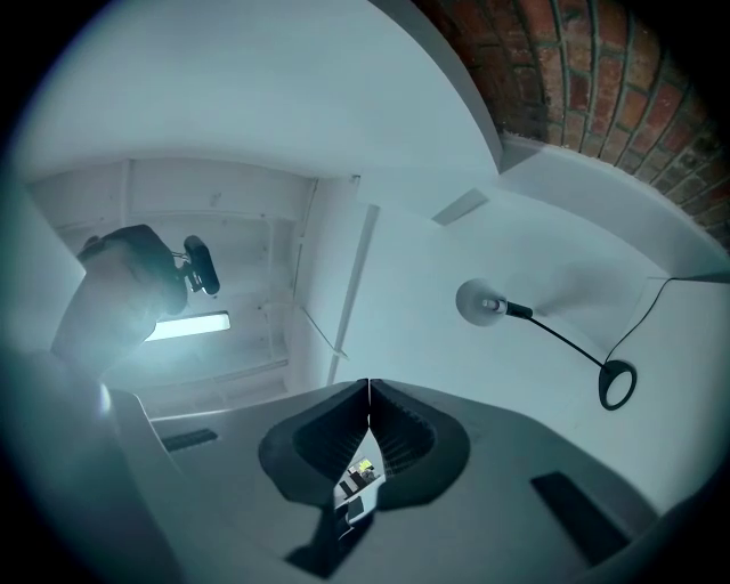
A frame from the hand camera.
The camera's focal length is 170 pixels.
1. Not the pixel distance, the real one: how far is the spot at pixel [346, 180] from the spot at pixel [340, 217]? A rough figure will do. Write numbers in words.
Twenty-seven centimetres
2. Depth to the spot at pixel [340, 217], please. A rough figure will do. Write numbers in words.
One hundred sixteen centimetres
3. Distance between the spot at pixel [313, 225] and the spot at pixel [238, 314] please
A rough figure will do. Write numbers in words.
One hundred forty-three centimetres
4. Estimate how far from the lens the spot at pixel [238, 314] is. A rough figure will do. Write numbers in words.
One hundred seventy-nine centimetres
